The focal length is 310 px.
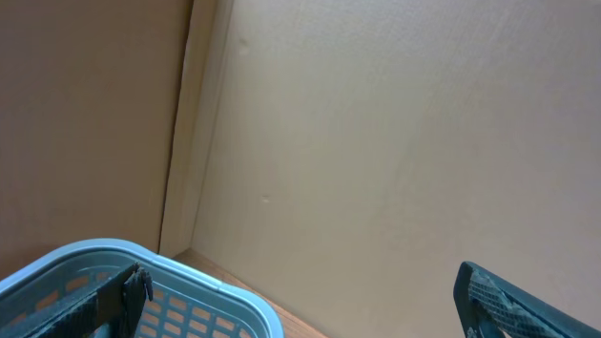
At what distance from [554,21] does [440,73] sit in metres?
0.156

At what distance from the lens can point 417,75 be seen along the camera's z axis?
0.527 metres

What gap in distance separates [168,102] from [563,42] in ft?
2.196

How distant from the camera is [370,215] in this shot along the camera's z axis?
62.4 cm

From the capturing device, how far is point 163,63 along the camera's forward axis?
0.588 metres

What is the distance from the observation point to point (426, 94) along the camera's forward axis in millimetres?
527

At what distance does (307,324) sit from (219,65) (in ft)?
2.113

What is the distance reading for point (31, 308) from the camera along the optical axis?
345mm

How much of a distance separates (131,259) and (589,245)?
2.226ft

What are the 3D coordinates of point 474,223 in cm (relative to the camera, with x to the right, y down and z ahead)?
(30.7, 9.7, 54.1)

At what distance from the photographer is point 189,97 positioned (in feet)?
2.192

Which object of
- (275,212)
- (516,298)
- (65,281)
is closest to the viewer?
(516,298)

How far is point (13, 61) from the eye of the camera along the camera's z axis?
39.5cm

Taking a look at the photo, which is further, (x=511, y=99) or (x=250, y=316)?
(x=511, y=99)

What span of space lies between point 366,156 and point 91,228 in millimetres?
539

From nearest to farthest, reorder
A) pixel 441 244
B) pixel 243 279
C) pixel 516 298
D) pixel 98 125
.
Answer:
pixel 516 298 < pixel 98 125 < pixel 441 244 < pixel 243 279

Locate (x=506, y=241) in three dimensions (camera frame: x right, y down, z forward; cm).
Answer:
(35.3, 12.4, 52.5)

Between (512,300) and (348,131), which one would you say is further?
(348,131)

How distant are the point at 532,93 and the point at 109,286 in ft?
1.871

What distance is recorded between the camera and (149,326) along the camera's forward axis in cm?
43.1

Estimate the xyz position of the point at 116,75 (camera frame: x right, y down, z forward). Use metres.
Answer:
(-0.310, -0.157, 0.519)

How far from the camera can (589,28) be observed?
417 mm

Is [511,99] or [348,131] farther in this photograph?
[348,131]
